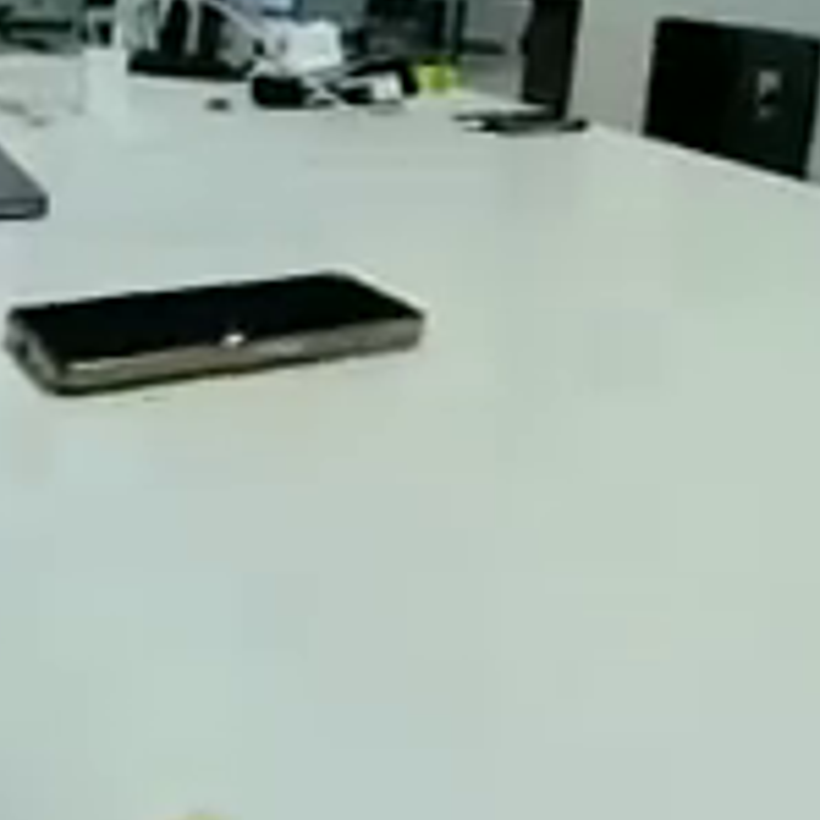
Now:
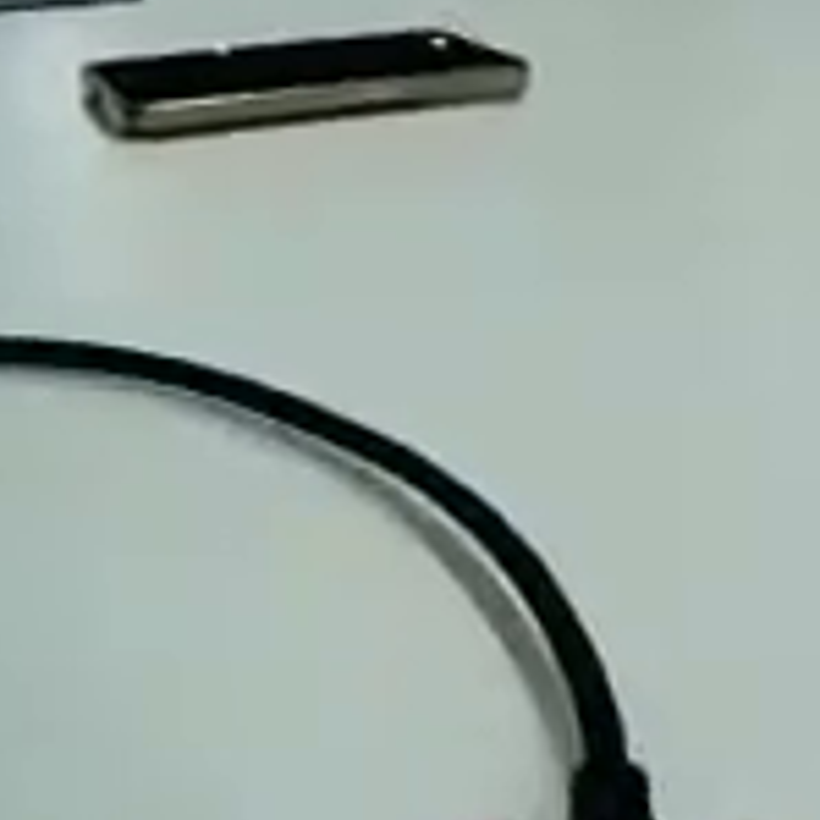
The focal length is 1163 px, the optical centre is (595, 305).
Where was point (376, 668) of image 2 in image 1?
out of view
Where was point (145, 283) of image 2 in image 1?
[95, 564]
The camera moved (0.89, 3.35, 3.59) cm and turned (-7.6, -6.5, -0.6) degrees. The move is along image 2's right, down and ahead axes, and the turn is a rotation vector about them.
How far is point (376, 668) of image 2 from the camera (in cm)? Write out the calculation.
Same point in image 1: out of view, so can't triangulate
Depth ≈ 15.8 cm
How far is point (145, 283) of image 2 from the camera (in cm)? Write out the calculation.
Same point in image 1: (95, 564)
Lens distortion: too large to triangulate
Depth ≈ 26.6 cm
